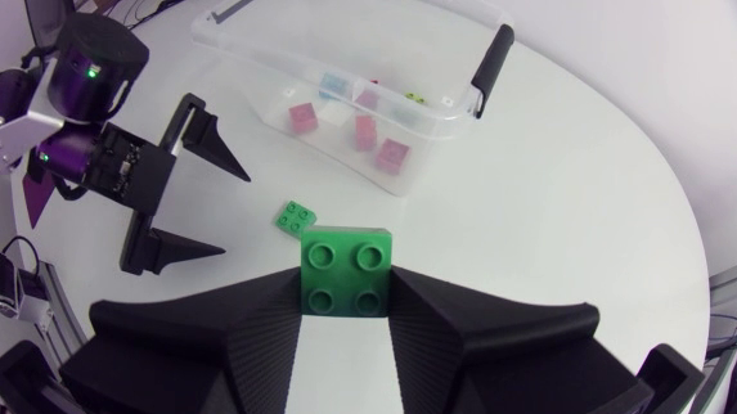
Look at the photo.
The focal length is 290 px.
Operator: Farther one, the surface at [163, 36] or the container at pixel [245, 84]?
Robot: surface at [163, 36]
Operator: Does the camera see the surface at [207, 61] at a greater distance than the green duplo brick at pixel [349, 274]? Write 1 for yes and 0 for no.
Robot: 1
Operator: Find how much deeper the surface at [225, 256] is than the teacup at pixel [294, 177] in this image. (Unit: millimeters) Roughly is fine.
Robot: not found
Operator: need distance the surface at [587, 206] to the surface at [337, 349]
(Unit: millimeters) Roughly is fine.
Robot: 376
Operator: Which has more distance from the camera: the black handle or the surface at [305, 93]?
Robot: surface at [305, 93]
